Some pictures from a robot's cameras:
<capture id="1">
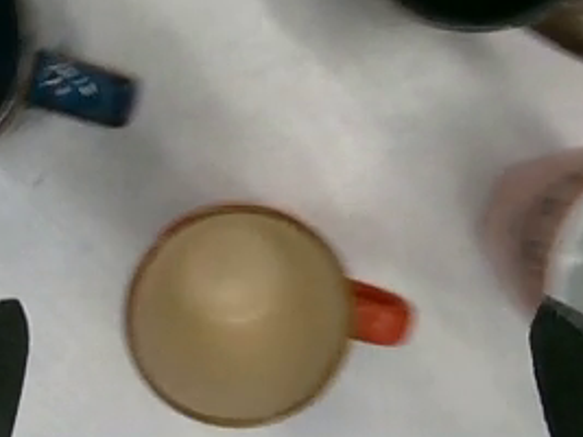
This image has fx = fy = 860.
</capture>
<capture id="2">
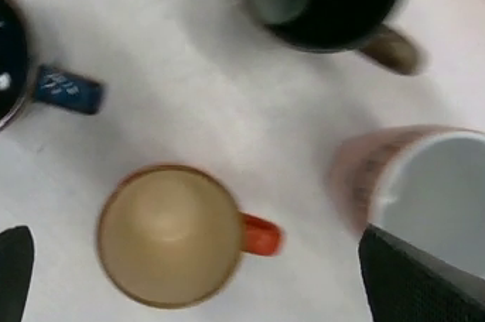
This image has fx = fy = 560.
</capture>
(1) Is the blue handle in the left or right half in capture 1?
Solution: left
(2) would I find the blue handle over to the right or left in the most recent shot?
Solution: left
